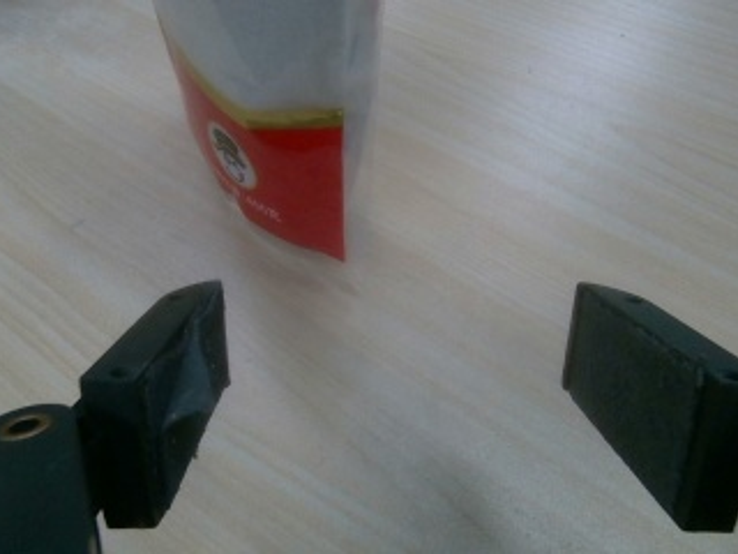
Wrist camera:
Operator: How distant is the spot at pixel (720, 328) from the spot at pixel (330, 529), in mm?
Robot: 138 millimeters
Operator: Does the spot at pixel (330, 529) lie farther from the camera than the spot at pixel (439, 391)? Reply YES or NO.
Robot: NO
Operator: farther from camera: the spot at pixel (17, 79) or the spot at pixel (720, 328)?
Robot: The spot at pixel (17, 79), it's more distant.
